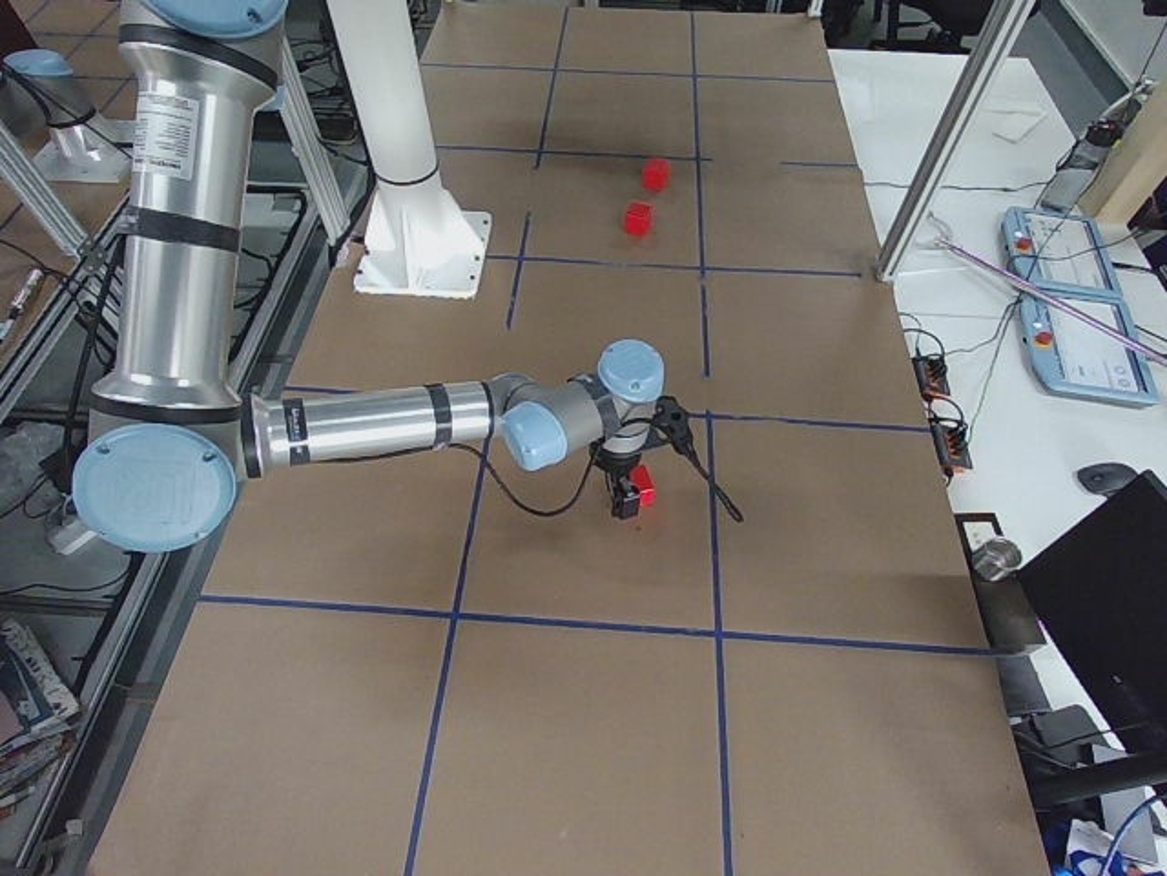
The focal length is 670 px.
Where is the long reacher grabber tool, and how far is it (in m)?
(985, 263), 1.620 m
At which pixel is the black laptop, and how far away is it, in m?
(1100, 590), 0.858 m
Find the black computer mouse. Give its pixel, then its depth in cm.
(1105, 479), 125.9 cm
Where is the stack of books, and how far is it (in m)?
(50, 718), 1.544 m
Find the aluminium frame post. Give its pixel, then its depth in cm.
(998, 31), 102.3 cm
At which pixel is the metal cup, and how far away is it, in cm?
(994, 559), 108.6 cm
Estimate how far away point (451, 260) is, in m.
1.449
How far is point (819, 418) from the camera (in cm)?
123.5
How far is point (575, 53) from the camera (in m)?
1.994
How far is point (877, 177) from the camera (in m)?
1.827
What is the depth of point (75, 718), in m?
1.589
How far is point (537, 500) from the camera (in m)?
1.129
